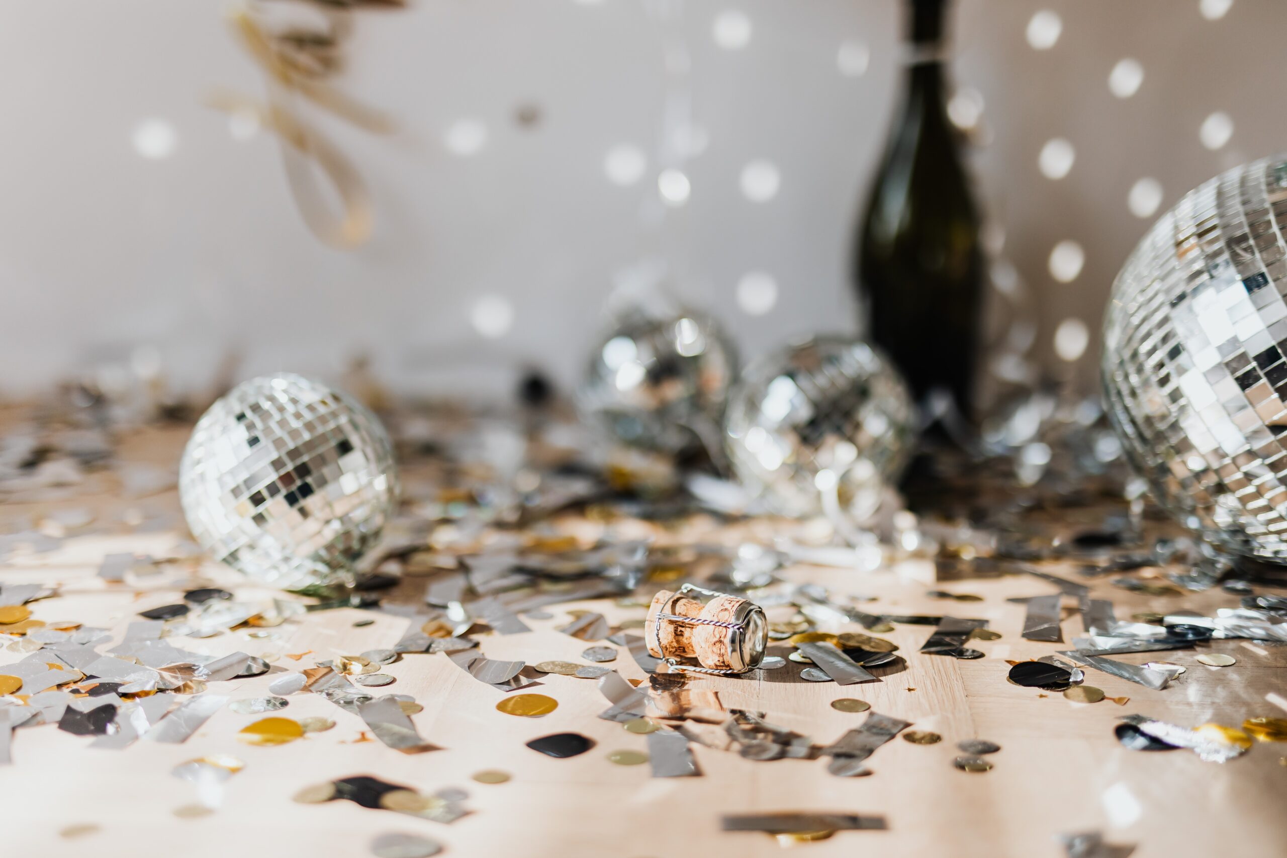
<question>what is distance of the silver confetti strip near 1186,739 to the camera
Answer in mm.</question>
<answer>Approx. 451 mm</answer>
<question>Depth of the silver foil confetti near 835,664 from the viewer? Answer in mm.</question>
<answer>Approx. 508 mm</answer>
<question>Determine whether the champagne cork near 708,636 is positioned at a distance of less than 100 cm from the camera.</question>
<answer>Yep</answer>
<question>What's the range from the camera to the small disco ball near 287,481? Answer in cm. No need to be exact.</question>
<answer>Approx. 55 cm</answer>
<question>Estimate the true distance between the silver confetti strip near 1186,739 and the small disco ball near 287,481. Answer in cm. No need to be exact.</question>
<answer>Approx. 35 cm</answer>
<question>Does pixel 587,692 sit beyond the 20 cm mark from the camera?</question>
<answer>Yep</answer>
